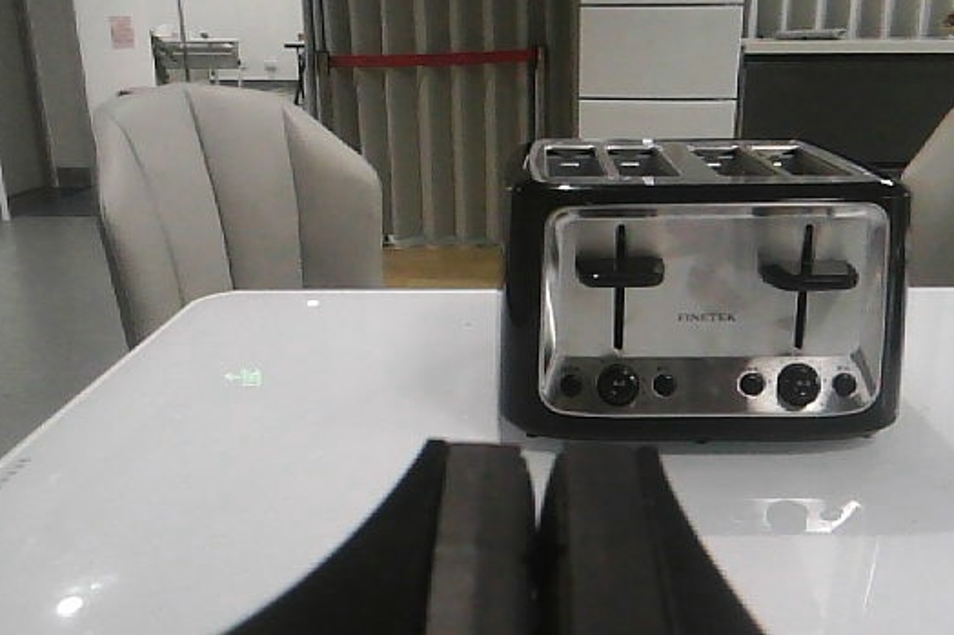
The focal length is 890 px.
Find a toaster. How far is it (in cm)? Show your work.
Position in the image: (705, 290)
Edges: (503, 292), (905, 292)
Apparent span = 905 − 503 = 402 px
Real span ≈ 25.4 cm
Distance = focal length × real span / apparent span = 890 × 25.4 / 402 = 56.2 cm
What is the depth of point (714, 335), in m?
0.57
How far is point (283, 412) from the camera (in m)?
0.65
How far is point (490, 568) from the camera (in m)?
0.09
